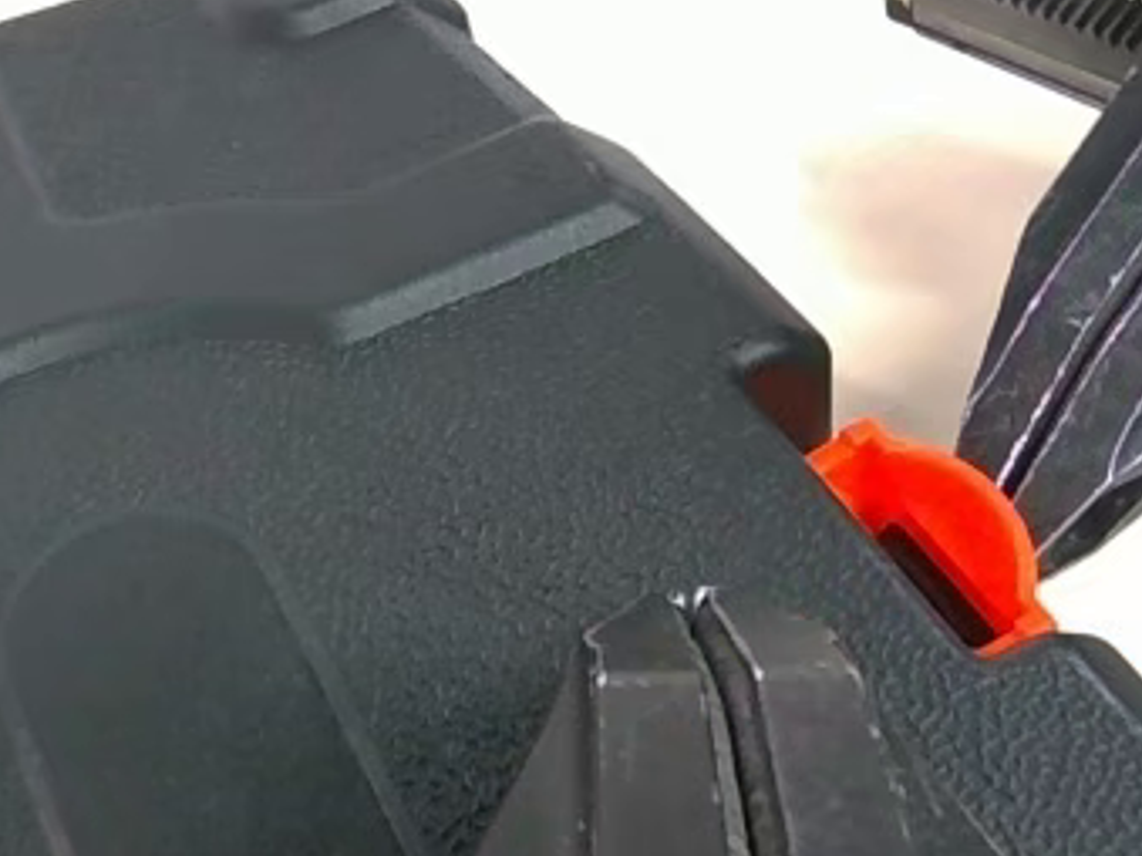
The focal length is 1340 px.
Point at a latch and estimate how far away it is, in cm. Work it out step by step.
Pixel: (921, 507)
Edge pixels: (853, 422), (1043, 632)
Apparent size = sqrt((1043 - 853)^2 + (632 - 422)^2) = 283 px
Actual size: about 2.5 cm
Depth = focal length * actual size / apparent size = 1340 * 2.5 / 283 = 11.8 cm
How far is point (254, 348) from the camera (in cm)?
13.0
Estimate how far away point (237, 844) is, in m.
0.096
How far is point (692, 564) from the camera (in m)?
0.113
